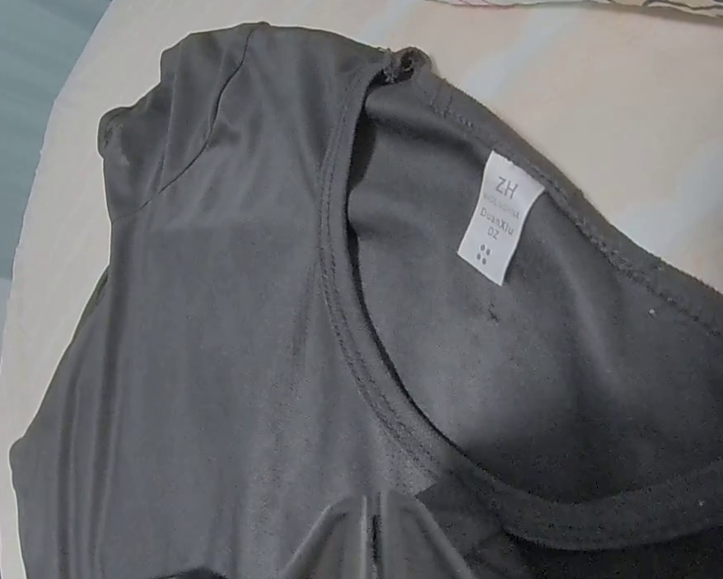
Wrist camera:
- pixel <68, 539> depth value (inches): 11.4
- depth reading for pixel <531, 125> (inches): 4.9
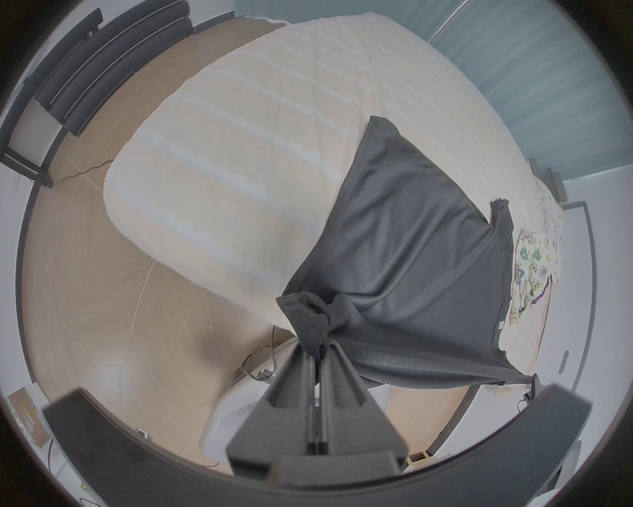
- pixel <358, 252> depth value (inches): 8.0
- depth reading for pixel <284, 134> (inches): 7.8
